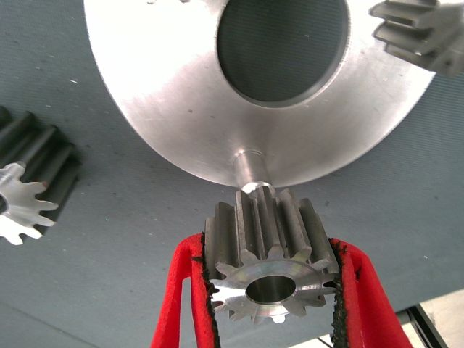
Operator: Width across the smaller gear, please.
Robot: 37 mm
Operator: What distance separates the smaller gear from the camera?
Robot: 79 mm
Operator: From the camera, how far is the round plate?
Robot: 116 mm
